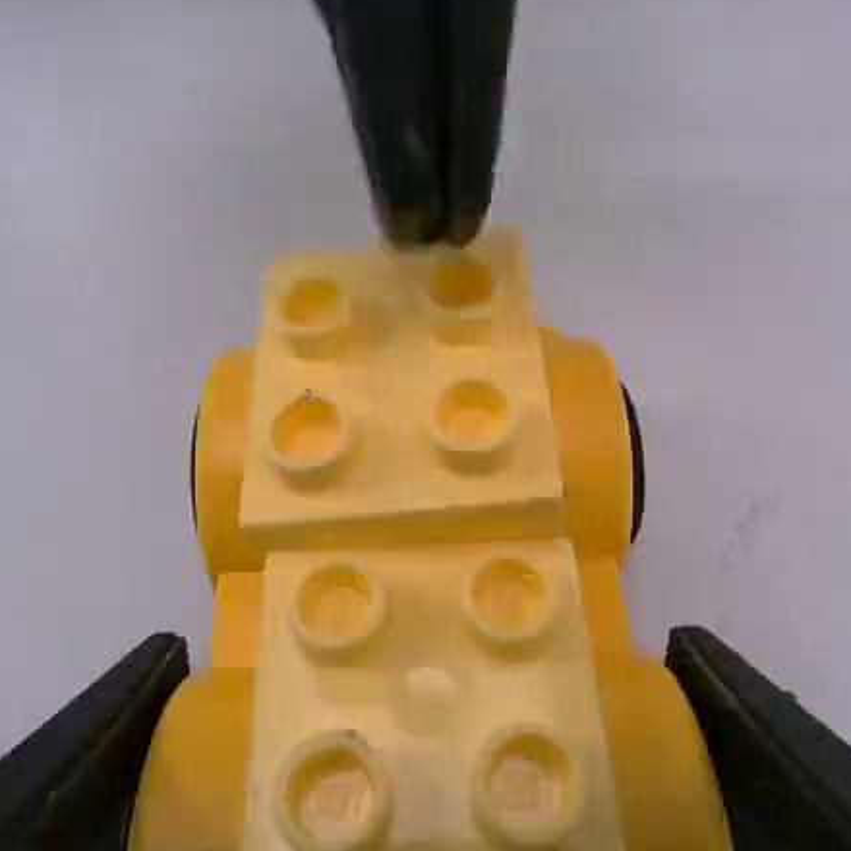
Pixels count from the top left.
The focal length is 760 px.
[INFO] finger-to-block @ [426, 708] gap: 26 mm
